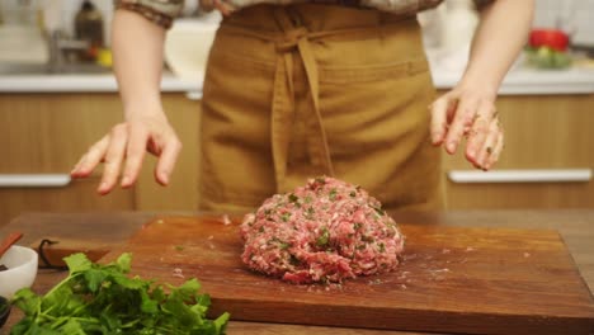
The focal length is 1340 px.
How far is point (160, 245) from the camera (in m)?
1.853
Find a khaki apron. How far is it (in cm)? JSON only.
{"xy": [317, 105], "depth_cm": 209.4}
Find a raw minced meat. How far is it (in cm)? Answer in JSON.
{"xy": [321, 234], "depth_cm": 174.5}
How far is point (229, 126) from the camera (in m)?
2.162
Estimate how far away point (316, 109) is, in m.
2.087
